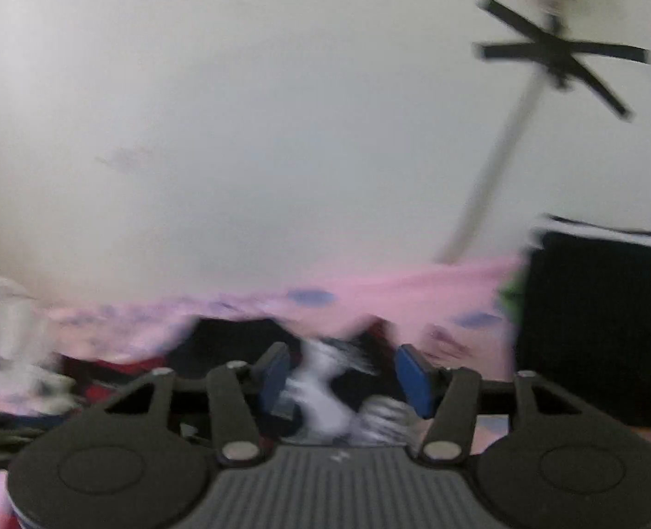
Depth check: is the spot at pixel <396, 107> in front of the spot at pixel <108, 224> from the camera's point of view? Write 1 for yes and 0 for no. 1
Report the depth value at the spot at pixel <105, 106>. [centimeters] Digits only. 33.9
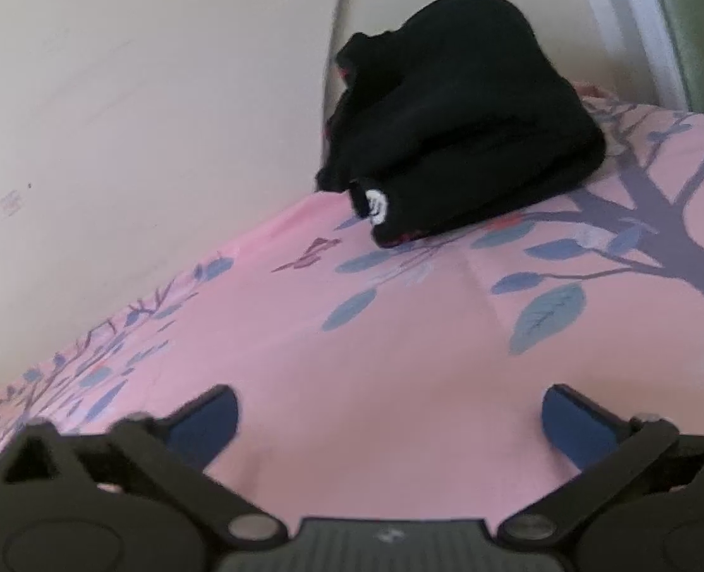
Depth check: is the spot at pixel <641, 371> in front of the spot at pixel <134, 234> from the camera's point of view? Write 1 for yes and 0 for no. 1
Report the depth value at the spot at pixel <165, 107>. [centimeters] Digits only. 46.6
